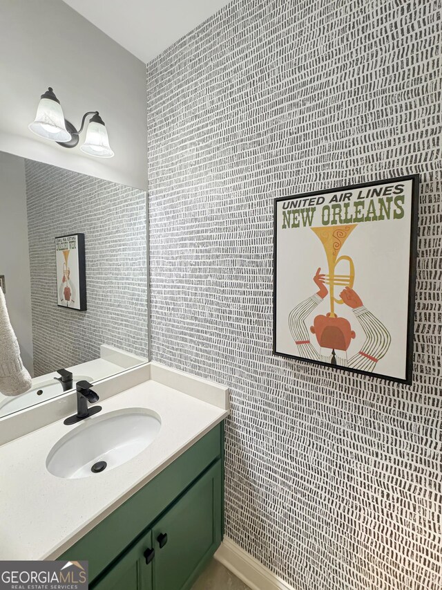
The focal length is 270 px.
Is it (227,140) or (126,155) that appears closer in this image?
(227,140)

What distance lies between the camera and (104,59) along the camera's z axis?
1.36 metres

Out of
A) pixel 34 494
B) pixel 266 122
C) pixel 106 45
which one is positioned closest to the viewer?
pixel 34 494

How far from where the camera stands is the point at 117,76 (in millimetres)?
1420

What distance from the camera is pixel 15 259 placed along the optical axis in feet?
3.55

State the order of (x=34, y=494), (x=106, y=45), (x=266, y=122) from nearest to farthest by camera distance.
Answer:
(x=34, y=494)
(x=266, y=122)
(x=106, y=45)

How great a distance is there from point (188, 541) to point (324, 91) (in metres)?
1.84

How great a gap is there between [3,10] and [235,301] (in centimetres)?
144

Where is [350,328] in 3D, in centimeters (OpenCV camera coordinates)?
(44, 12, 91)

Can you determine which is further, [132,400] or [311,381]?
[132,400]

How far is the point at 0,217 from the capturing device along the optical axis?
1.03 meters

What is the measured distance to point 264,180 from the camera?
44.2 inches

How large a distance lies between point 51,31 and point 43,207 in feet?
2.52

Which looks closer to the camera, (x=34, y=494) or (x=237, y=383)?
(x=34, y=494)

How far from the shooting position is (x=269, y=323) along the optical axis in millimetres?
1140

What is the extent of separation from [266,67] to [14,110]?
1016 mm

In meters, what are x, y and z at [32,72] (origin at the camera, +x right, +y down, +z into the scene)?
(-0.78, -0.91, 1.10)

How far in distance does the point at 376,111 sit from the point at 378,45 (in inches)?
7.8

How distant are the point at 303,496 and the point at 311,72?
5.37 feet

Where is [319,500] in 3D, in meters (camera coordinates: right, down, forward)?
(0.39, 0.81, 1.06)

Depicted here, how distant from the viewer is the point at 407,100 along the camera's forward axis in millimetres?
814

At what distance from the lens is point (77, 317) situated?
1.29 m

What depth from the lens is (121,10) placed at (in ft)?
4.04
